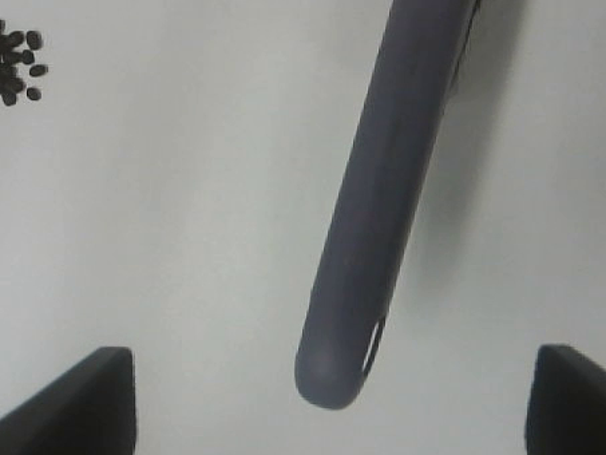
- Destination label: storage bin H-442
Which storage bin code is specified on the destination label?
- The destination label specifies storage bin H-442.
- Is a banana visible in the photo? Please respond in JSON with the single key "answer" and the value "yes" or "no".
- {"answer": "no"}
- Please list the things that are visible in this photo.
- Dark rod-shaped object, pale surface, cluster of dark spots, two dark gripper fingers
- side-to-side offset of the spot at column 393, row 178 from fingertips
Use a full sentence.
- The lateral shift required before the jaws line up with the spot at column 393, row 178 is 2.3 centimeters right.
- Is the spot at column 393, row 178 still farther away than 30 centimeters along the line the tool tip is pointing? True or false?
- false
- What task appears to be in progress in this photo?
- Possibly reaching for a dark rod-shaped object
